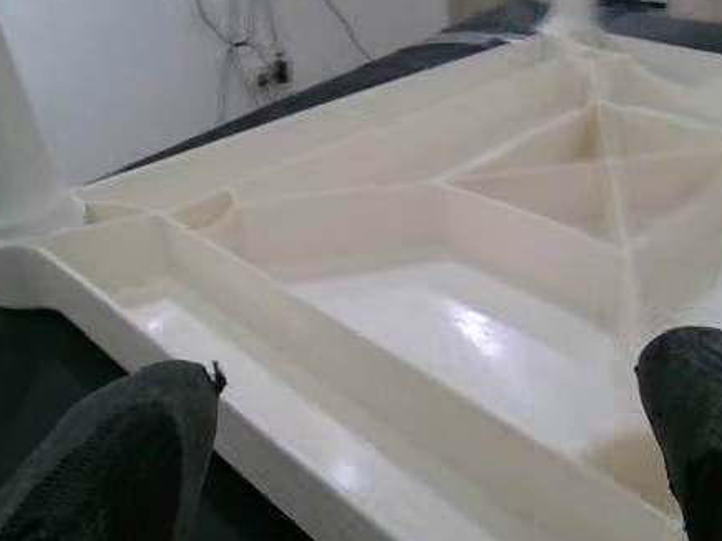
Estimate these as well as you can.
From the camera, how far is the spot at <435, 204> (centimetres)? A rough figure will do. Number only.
33
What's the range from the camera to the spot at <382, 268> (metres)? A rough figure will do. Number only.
0.31
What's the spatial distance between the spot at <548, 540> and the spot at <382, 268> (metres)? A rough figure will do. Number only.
0.16
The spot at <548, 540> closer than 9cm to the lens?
no
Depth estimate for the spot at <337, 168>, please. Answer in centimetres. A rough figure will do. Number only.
38
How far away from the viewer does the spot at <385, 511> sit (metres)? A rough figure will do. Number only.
0.18
